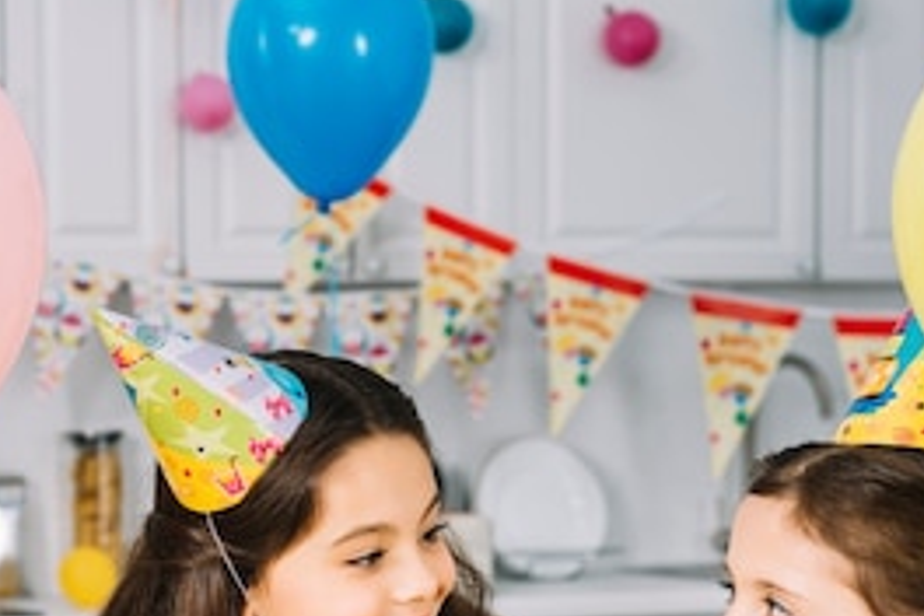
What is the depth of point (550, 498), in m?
4.492
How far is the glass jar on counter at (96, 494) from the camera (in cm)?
420.3
